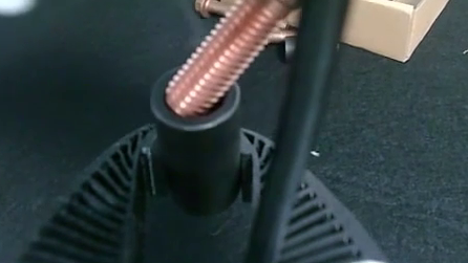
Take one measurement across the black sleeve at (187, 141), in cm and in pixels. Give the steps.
True span ≈ 1.8 cm
Opposite edges: (157, 141), (239, 141)
Apparent span = 239 - 157 = 82 px
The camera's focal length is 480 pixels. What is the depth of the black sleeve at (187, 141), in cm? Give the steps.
Distance from the camera = focal length * true span / apparent span = 480 * 1.8 / 82 = 10.5 cm
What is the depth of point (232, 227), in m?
0.245
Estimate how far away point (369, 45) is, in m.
0.309
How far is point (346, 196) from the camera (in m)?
0.251
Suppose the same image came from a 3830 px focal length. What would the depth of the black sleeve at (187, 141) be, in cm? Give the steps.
Distance from the camera = focal length * true span / apparent span = 3830 * 1.8 / 82 = 84.1 cm
